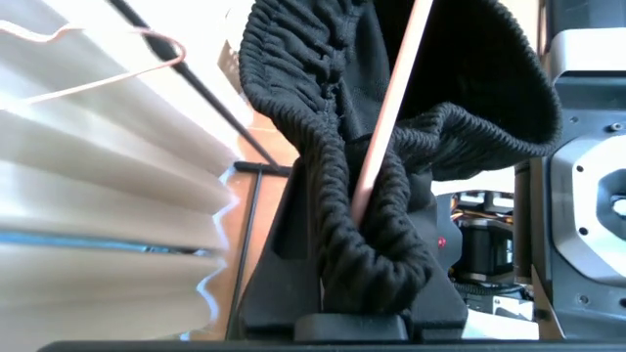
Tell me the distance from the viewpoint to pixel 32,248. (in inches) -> 22.0 inches
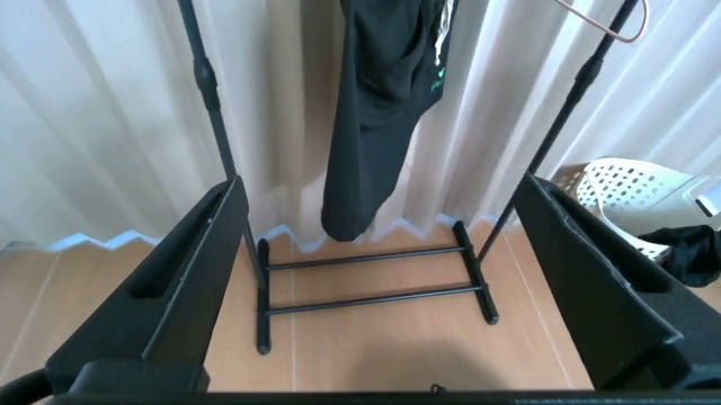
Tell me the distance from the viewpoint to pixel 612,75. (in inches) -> 38.1 inches
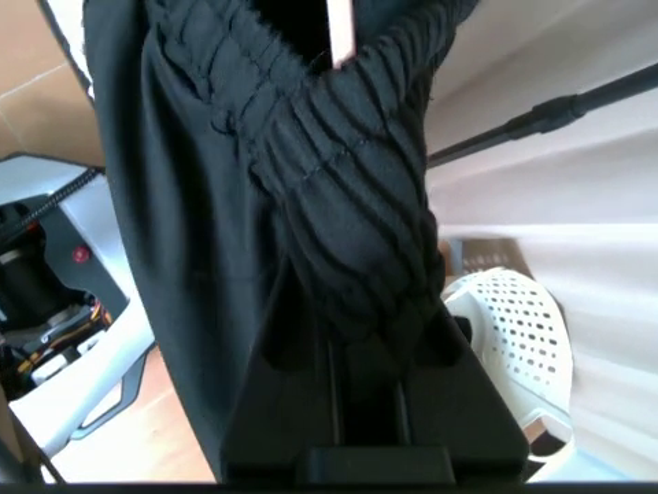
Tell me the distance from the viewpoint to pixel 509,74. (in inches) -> 31.4 inches
